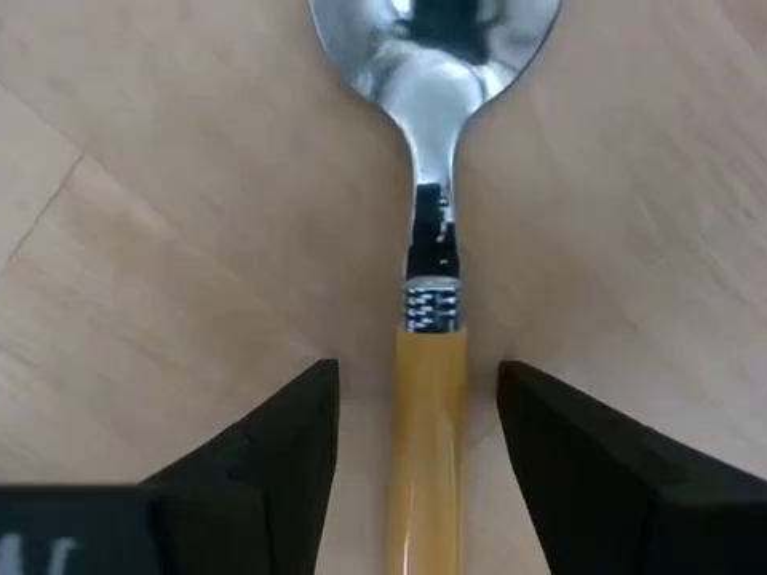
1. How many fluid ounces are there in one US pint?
There are 16 US fluid ounces in one US pint.
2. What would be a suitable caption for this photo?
A metal spoon with a yellow-orange handle lies on a wooden surface between two black gripper fingers.
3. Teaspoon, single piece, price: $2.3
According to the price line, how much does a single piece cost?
$2.3
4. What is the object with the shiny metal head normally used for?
It is normally used for eating, stirring or scooping food.
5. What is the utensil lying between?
Two black gripper fingers
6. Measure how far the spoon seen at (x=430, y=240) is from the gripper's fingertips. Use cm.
roughly 3.3 centimetres
